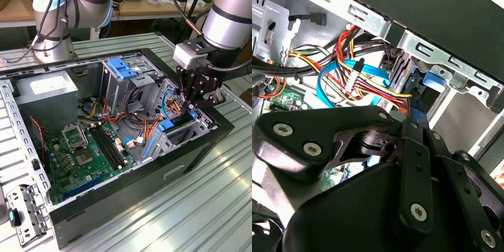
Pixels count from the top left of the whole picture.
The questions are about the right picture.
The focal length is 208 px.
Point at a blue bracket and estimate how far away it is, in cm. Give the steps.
Position in the image: (431, 79)
Edges: (424, 77), (445, 88)
Apparent size = sqrt((445 - 424)^2 + (88 - 77)^2) = 24 px
Actual size: about 1.7 cm
Depth = focal length * actual size / apparent size = 208 * 1.7 / 24 = 14.7 cm
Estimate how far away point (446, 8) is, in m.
0.121
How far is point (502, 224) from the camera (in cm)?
9.1
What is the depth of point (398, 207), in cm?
6.4
